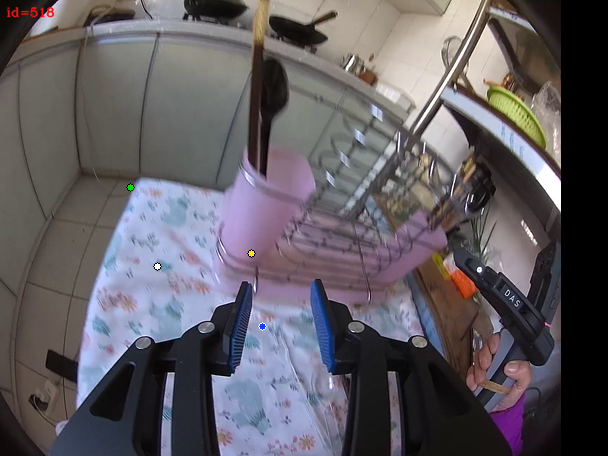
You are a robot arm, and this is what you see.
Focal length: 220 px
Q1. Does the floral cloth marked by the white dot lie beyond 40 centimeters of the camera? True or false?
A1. False.

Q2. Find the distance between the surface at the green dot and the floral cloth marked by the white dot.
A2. The distance from the surface at the green dot to the floral cloth marked by the white dot is 90.2 centimeters.

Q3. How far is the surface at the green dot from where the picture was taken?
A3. The z-distance from the camera to the surface at the green dot is 85.7 centimeters.

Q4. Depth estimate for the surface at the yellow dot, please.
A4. Along the camera's viewing axis, the surface at the yellow dot is 21.4 centimeters out.

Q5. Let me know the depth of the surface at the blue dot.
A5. The camera depth at the surface at the blue dot is 23.4 centimeters.

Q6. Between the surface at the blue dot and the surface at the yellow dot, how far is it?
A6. A string stretched from the surface at the yellow dot to the surface at the blue dot would measure 9.1 centimeters.

